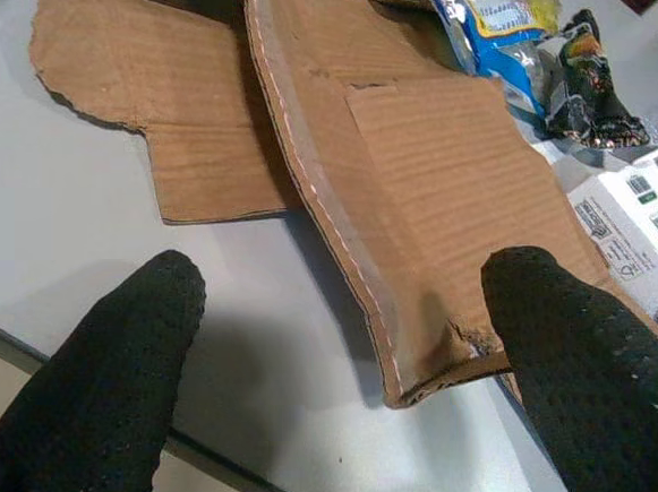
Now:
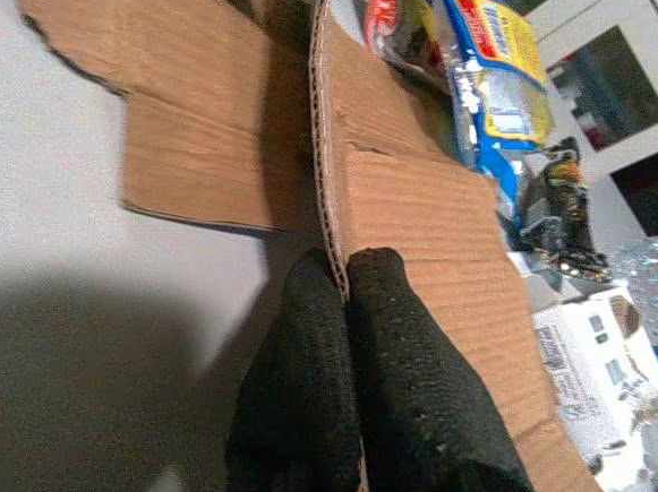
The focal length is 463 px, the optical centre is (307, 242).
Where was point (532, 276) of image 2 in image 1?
[563, 158]
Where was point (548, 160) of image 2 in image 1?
[565, 40]
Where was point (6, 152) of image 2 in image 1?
[72, 207]
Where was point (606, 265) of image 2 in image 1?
[641, 127]
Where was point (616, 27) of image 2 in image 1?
out of view
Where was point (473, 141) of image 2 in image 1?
[469, 48]
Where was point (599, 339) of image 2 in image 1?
[644, 199]
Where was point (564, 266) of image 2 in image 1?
[597, 140]
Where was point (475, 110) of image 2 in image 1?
[463, 18]
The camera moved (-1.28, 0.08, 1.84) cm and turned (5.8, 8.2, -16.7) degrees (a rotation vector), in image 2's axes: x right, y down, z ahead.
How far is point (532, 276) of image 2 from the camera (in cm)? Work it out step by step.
In image 1: (563, 158)
Lens distortion: small
With the camera's turn undone = (563, 158) rotated by (-5.8, -8.2, 16.7) degrees = (488, 271)
Parallax in x = 488 - 532 = -44 px
Pixels from centre = 488 - 307 = 181 px
Depth = (focal length * move right - pixels from centre * move ahead) / parallax = (463 * (-1.28) - 181 * 1.84) / (-44) = (-592.64 - 333.04) / (-44) = -925.68 / (-44) = 21.0 cm
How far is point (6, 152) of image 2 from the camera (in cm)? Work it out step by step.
In image 1: (72, 207)
Lens distortion: small
With the camera's turn undone = (72, 207) rotated by (-5.8, -8.2, 16.7) degrees = (1, 171)
Parallax in y = 171 - 152 = 19 px
Pixels from centre = 171 - 242 = -71 px
Depth = (focal length * move down - pixels from centre * move ahead) / parallax = (463 * 0.08 - (-71) * 1.84) / 19 = (37.04 - (-130.64)) / 19 = 167.68 / 19 = 8.8 cm
